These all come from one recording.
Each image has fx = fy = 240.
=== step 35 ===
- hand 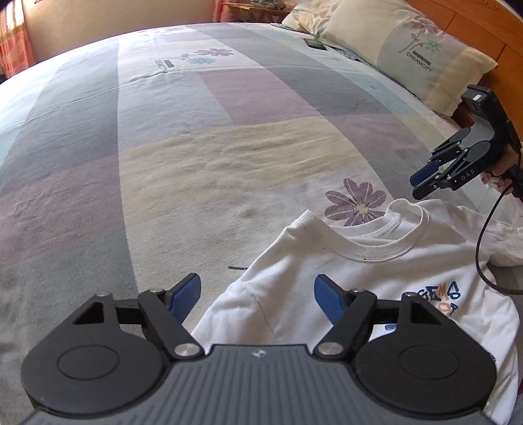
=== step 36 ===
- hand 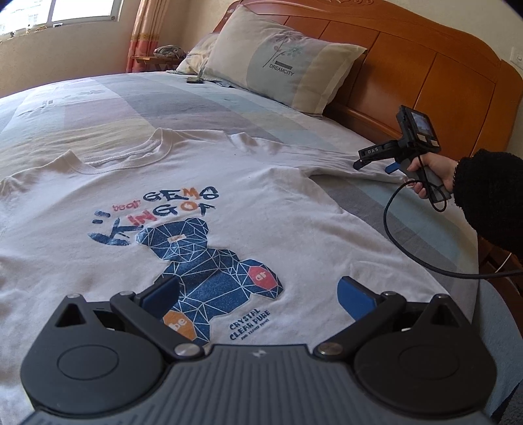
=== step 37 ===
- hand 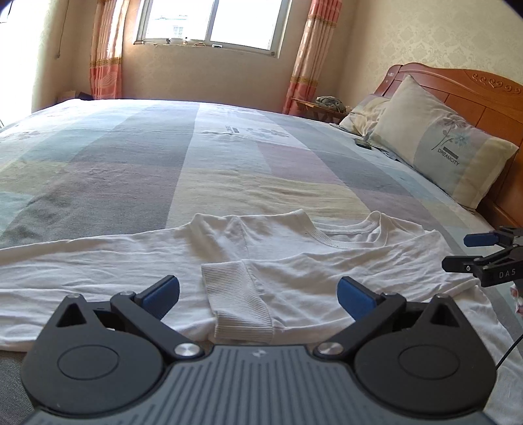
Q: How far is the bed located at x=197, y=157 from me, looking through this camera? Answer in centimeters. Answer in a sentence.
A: As far as I can tell, the bed located at x=197, y=157 is 46.7 centimetres from the camera.
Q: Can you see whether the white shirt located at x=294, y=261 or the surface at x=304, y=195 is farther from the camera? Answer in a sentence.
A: Of the pair the white shirt located at x=294, y=261 and the surface at x=304, y=195, the one farther out is the surface at x=304, y=195.
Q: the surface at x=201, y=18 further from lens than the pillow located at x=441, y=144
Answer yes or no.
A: yes
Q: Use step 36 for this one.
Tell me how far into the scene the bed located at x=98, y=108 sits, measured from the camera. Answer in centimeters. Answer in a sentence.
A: The bed located at x=98, y=108 appears at a camera distance of 44.8 centimetres.
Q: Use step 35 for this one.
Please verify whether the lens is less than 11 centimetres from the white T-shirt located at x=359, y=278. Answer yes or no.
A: no
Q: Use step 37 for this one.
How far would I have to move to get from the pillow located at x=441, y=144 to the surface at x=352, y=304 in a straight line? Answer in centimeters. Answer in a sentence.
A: The estimated distance from the surface at x=352, y=304 to the pillow located at x=441, y=144 is 95.6 centimetres.
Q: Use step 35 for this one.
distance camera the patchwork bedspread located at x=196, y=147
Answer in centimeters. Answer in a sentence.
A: Measured from the camera, the patchwork bedspread located at x=196, y=147 is 30.4 centimetres away.
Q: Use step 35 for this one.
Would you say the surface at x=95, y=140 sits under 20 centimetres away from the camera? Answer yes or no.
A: no
